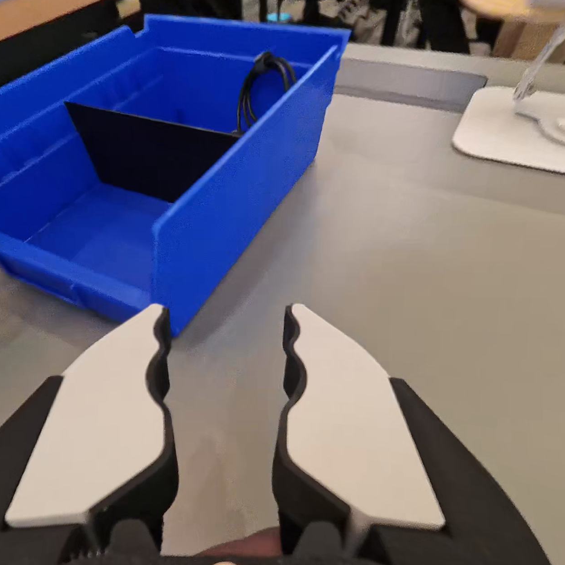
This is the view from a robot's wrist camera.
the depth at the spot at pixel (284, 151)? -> approximately 11.9 inches
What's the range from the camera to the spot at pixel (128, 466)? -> approximately 2.4 inches
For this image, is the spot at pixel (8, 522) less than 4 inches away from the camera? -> yes
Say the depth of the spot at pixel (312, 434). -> approximately 2.9 inches
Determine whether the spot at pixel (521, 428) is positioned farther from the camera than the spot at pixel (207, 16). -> no
